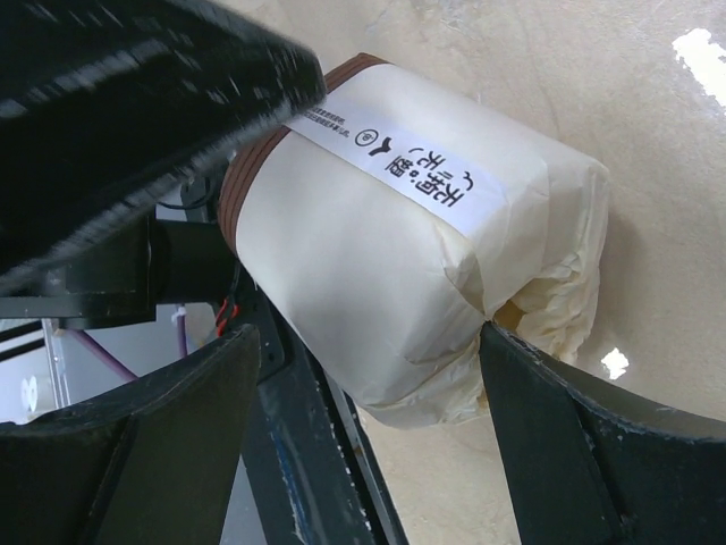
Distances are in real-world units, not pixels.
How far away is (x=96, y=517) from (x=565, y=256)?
130 millimetres

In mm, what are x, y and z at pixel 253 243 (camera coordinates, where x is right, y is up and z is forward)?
(-45, 14, 169)

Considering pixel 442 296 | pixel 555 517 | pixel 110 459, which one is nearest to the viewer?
pixel 110 459

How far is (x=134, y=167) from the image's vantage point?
3.53 inches

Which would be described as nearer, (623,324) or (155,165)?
(155,165)

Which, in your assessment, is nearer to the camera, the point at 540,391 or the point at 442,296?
the point at 540,391

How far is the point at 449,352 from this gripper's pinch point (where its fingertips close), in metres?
0.03

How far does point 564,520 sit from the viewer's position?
8.3cm

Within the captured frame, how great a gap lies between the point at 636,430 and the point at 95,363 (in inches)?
26.89

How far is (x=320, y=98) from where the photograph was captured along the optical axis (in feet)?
0.37

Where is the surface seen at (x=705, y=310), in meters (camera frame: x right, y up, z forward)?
(0.126, -0.012, 0.166)

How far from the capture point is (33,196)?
0.267 feet

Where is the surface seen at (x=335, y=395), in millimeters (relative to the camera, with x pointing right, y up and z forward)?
(-25, -78, 300)

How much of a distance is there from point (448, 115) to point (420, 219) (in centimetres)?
4.2

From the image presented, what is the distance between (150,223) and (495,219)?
0.25 metres

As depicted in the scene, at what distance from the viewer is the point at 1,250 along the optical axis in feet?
0.26

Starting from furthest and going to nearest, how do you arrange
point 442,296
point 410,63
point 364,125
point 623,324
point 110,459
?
point 410,63 → point 623,324 → point 364,125 → point 442,296 → point 110,459

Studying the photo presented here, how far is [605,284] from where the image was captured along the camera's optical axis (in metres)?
0.19

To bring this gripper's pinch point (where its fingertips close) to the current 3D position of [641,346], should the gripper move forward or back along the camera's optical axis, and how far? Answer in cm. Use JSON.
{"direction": "forward", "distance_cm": 3.1}

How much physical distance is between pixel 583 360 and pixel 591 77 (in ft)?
0.40

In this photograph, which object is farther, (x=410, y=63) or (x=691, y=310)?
(x=410, y=63)

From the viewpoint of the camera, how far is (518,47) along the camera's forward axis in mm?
213

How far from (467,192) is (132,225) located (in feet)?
0.75

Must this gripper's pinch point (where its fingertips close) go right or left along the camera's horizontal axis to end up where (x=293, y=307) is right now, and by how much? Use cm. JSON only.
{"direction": "left", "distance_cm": 2.6}

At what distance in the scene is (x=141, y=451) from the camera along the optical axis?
7.5 cm

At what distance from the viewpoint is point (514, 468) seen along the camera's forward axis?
113mm

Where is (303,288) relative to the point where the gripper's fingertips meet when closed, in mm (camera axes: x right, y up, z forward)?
(-22, 15, 1)
